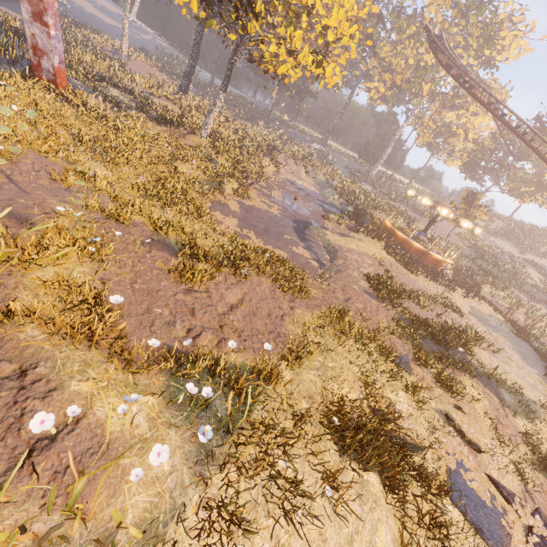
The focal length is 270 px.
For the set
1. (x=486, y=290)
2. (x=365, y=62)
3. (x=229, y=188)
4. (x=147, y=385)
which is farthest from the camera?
(x=365, y=62)

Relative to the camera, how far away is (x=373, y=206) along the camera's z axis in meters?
36.3

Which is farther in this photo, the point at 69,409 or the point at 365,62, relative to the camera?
the point at 365,62

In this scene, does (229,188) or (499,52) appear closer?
(229,188)

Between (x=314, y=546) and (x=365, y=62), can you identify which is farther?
(x=365, y=62)

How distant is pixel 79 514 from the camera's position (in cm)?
289

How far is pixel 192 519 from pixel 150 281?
5121mm

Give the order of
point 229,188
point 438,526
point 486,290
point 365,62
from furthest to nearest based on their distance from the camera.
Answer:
1. point 365,62
2. point 486,290
3. point 229,188
4. point 438,526

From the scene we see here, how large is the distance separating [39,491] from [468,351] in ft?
51.8

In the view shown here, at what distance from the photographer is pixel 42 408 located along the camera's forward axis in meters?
3.75

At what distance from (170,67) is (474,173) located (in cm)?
6238

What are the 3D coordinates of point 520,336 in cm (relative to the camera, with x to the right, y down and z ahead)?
(1904, 483, 2105)

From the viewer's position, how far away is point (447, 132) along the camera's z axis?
52781mm

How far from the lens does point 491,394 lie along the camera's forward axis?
1092cm

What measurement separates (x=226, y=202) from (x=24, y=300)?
39.2 ft

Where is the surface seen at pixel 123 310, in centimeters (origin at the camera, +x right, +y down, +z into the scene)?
(-300, 74, 548)

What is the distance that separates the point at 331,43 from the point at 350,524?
21244mm

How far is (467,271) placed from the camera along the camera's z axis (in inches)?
1276

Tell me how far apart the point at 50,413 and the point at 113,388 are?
991 millimetres

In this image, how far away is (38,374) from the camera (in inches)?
162

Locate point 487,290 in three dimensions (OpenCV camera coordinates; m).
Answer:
(22.27, 1.73, 28.45)

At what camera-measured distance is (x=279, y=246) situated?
48.0ft

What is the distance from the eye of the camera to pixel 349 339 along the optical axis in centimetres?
873
